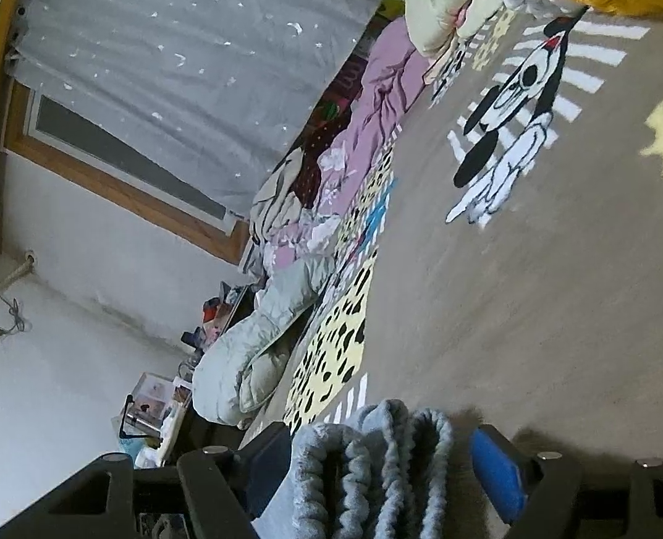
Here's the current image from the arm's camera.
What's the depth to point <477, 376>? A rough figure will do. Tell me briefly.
21 centimeters from the camera.

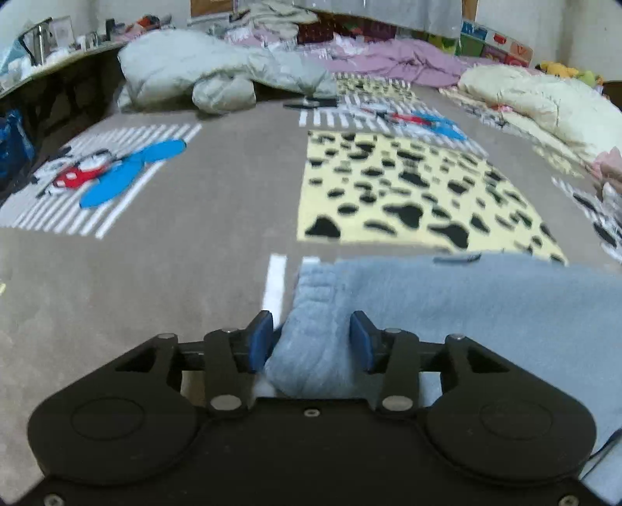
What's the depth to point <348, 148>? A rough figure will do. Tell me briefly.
38 centimeters from the camera.

